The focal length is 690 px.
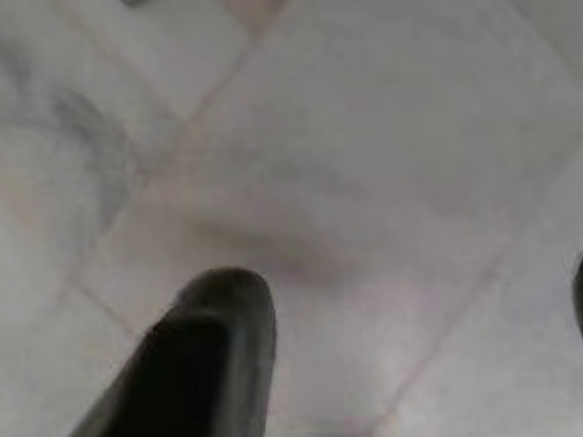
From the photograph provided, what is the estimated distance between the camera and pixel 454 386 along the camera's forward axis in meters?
0.63

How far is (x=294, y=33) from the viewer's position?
0.71 meters

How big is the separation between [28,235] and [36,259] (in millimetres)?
26

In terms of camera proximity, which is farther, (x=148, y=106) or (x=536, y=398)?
(x=148, y=106)

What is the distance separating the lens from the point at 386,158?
0.67 m

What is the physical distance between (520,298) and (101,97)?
1.503ft

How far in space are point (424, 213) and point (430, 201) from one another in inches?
0.54

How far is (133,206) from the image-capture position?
0.69 m

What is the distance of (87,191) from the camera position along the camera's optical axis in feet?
2.28

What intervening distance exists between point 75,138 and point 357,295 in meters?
0.32

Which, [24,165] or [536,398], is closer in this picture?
[536,398]

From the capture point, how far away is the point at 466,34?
700 mm

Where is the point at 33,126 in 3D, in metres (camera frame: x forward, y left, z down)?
(0.715, 0.256, -0.090)

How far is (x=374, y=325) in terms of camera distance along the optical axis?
2.094 ft

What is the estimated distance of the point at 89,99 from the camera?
715mm

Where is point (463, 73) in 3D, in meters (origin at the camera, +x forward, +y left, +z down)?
(0.691, -0.172, -0.144)

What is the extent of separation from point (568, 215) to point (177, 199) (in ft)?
1.25

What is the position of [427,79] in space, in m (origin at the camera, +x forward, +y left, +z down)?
(0.692, -0.136, -0.139)

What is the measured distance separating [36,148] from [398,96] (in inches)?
14.30

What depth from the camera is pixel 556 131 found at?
67.1 cm

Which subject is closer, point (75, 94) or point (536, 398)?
point (536, 398)
